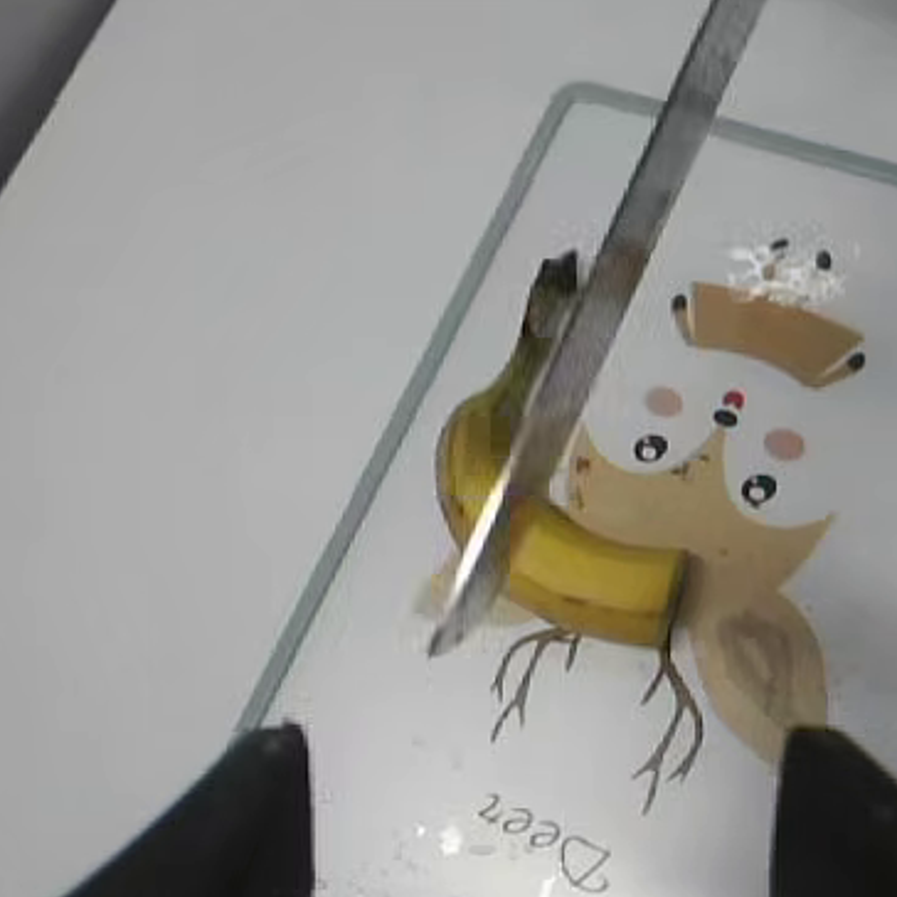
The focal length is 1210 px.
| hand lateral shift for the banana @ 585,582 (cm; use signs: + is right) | 2 |
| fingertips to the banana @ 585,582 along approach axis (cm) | 23 |
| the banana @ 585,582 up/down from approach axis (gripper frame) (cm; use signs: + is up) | -8 |
